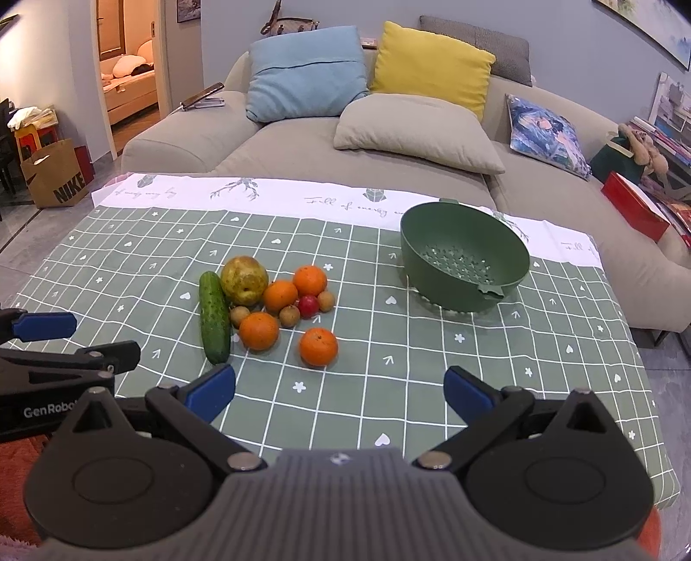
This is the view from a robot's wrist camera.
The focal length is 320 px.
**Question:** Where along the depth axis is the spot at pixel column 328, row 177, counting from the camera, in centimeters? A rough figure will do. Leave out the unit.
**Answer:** 70

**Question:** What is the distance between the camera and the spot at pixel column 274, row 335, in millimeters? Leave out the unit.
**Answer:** 363

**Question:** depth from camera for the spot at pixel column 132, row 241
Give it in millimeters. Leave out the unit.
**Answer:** 506

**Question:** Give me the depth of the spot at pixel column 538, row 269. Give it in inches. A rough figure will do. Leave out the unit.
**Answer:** 20

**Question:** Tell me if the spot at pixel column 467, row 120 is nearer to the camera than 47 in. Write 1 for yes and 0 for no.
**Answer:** 1

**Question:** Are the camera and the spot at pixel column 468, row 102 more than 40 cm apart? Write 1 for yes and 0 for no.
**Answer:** 1

